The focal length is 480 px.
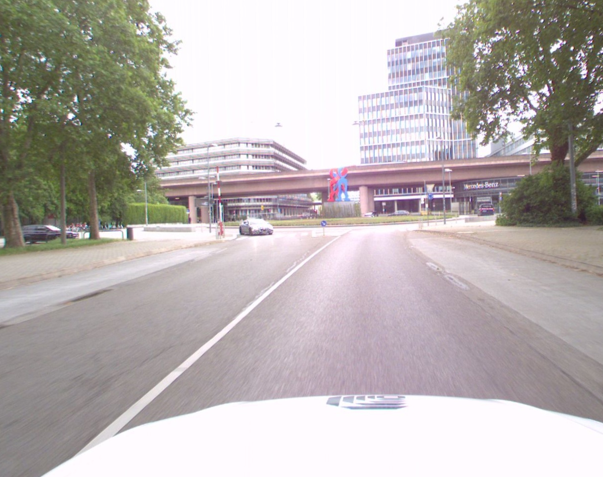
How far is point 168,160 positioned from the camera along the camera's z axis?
38.7m

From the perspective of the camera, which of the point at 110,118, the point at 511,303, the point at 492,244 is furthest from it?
the point at 110,118

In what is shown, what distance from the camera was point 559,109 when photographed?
2079 centimetres

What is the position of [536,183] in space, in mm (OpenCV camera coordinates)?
(16720, -3856, 32255)

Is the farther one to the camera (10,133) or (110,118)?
(110,118)

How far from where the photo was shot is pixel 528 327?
6132 millimetres

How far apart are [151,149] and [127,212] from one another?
48.1 m

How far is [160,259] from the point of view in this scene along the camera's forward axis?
2105 cm

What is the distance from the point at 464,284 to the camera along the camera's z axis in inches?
387

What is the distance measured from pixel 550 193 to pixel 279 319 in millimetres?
28078

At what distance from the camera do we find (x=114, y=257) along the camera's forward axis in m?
20.4

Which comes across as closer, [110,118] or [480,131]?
[110,118]

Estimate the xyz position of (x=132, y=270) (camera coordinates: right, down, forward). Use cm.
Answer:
(-547, 103, 1694)

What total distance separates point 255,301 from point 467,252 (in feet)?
34.5

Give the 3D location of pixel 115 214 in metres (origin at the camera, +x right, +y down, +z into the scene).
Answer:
(-27.13, -3.80, 76.23)

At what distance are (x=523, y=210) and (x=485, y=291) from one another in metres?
26.7

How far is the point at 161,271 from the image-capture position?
16.6m

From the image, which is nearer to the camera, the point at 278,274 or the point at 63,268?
the point at 278,274

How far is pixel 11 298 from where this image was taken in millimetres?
11736

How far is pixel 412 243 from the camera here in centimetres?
2285

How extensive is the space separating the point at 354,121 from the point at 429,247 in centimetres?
1301

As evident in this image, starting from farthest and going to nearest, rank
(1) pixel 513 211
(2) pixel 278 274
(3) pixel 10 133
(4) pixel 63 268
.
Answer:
(1) pixel 513 211
(3) pixel 10 133
(4) pixel 63 268
(2) pixel 278 274

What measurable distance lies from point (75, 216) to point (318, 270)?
63248mm
